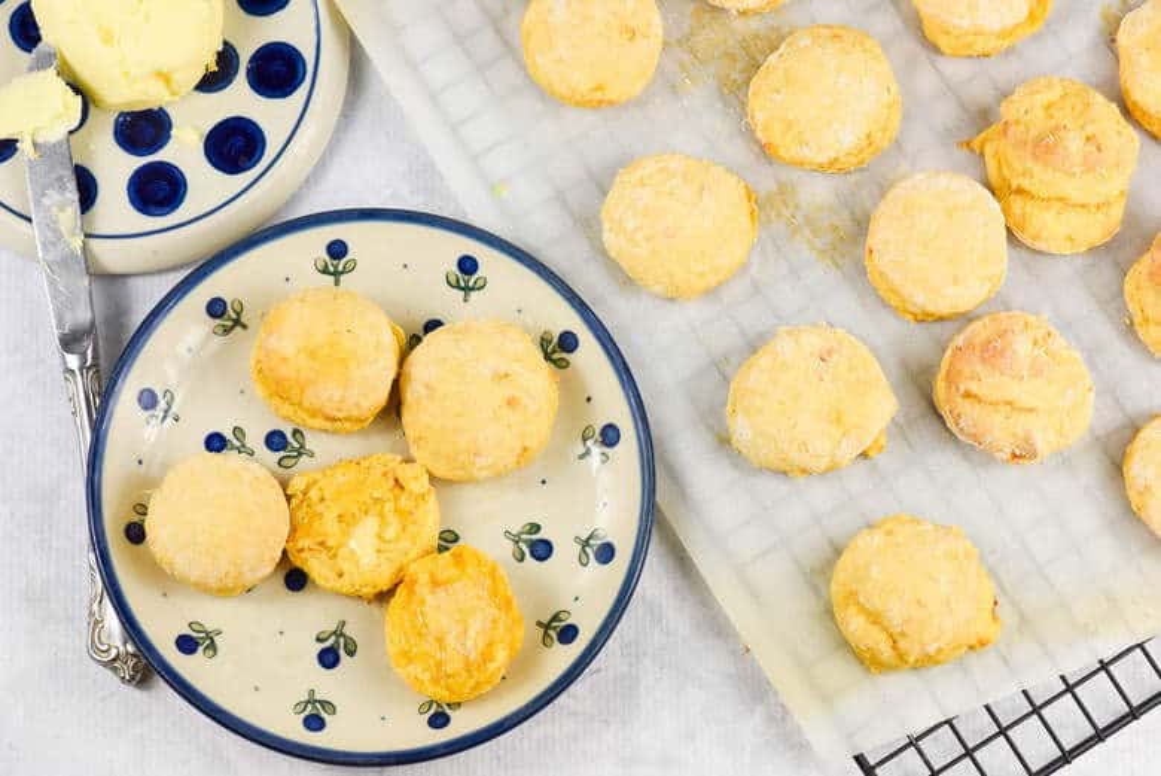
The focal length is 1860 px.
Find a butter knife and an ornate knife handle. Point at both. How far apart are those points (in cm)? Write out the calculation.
Butter knife: at (76, 347), depth ≈ 59.2 cm
Ornate knife handle: at (100, 606), depth ≈ 59.3 cm
Difference in the image plane ≈ 8.3 cm
Depth difference = 59.3 − 59.2 = 0.1 cm
Total distance = √(difference in the image plane² + depth difference²) = √(8.3² + 0.1²) = 8.3 cm
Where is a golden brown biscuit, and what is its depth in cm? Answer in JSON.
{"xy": [1060, 164], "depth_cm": 58.7}
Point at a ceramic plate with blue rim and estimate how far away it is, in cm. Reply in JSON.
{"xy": [517, 519], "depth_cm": 58.5}
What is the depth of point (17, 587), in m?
0.60
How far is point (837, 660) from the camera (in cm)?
58.5
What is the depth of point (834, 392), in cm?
57.8
